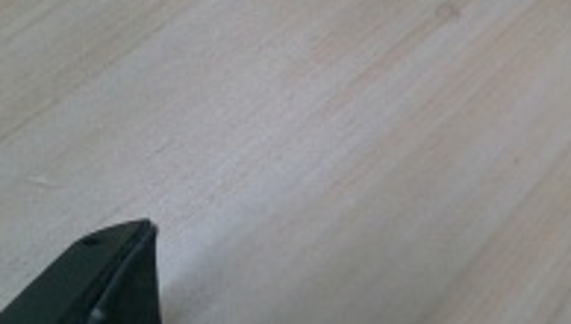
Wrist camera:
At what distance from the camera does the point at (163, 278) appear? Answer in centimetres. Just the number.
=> 12.1
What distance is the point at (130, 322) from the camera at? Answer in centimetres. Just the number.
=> 8.3
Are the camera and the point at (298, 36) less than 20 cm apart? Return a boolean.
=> true
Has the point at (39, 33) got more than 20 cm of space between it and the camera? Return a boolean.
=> false
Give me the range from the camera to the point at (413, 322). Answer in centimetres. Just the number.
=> 12.5
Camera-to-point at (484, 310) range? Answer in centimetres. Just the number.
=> 12.8
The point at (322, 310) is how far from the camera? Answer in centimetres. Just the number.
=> 12.3
